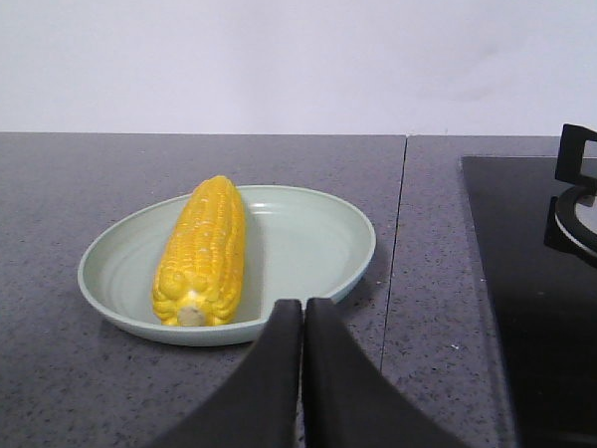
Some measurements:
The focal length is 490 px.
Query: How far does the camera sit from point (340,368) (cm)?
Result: ~8.6 centimetres
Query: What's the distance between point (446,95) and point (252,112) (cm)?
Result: ~25.3 centimetres
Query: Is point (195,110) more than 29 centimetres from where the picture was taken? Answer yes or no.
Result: Yes
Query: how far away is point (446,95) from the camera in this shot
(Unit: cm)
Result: ~60.0 centimetres
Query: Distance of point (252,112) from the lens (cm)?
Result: ~66.9 centimetres
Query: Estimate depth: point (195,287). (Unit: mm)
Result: ~262 millimetres
